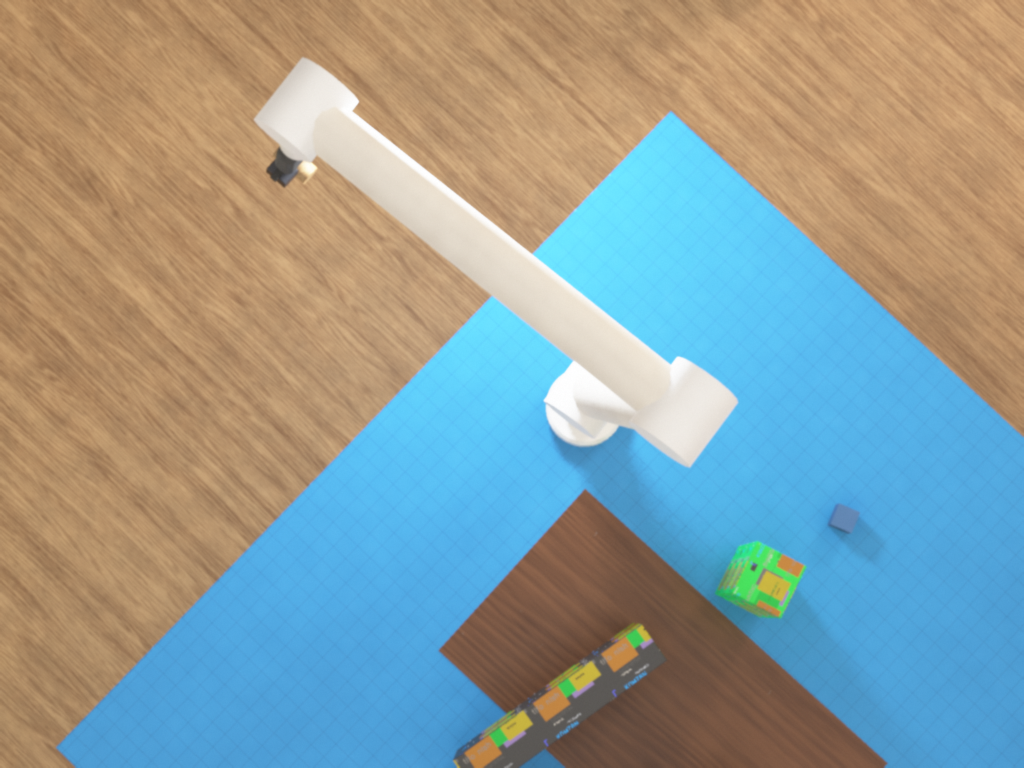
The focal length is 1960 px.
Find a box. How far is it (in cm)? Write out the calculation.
Location: (760, 580)
Edges: (746, 609), (775, 550)
Size in pixels = sqrt((775 - 746)**2 + (609 - 550)**2) = 66 px
Real size ~ 8.6 cm
Distance from the camera = focal length * real size / size in pixels = 1960 * 8.6 / 66 = 255.4 cm
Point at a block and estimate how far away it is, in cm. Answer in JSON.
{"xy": [843, 518], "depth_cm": 260.2}
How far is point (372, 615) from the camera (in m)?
2.618
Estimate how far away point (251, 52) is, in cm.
351.1
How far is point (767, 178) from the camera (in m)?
3.484
